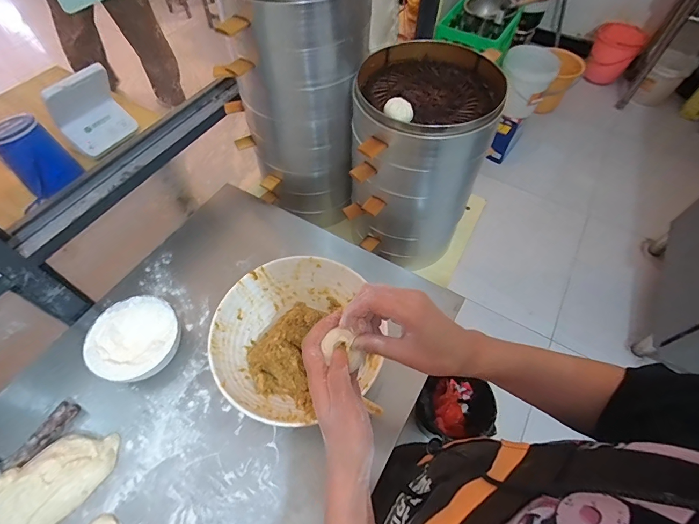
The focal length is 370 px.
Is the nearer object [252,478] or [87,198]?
[252,478]

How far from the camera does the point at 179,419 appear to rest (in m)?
0.58

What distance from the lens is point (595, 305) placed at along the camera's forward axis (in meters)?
1.68

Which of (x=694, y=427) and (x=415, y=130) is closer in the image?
(x=694, y=427)

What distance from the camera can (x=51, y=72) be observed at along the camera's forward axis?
833 mm

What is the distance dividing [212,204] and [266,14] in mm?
464

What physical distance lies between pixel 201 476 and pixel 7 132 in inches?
23.77

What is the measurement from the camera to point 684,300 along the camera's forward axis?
123.0 centimetres

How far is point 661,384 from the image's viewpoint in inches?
12.74

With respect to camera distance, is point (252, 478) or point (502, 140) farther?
point (502, 140)

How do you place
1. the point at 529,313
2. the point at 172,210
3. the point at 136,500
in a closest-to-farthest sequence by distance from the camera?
the point at 136,500, the point at 172,210, the point at 529,313

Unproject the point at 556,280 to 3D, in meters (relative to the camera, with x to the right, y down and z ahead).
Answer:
(0.986, 0.088, 1.737)

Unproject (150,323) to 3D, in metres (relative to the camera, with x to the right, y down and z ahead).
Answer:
(-0.327, 0.101, 0.599)

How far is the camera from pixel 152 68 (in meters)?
2.07

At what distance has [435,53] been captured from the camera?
0.68 metres

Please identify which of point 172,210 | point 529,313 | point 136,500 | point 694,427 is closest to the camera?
point 694,427

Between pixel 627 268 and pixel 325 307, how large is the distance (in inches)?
69.55

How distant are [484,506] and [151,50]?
2.48 meters

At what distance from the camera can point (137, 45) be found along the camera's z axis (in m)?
1.97

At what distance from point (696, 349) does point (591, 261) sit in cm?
65.5

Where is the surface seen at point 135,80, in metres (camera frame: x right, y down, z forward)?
(-1.241, -1.054, 2.121)

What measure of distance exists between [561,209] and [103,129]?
1.99 metres

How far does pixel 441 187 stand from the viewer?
2.260 feet
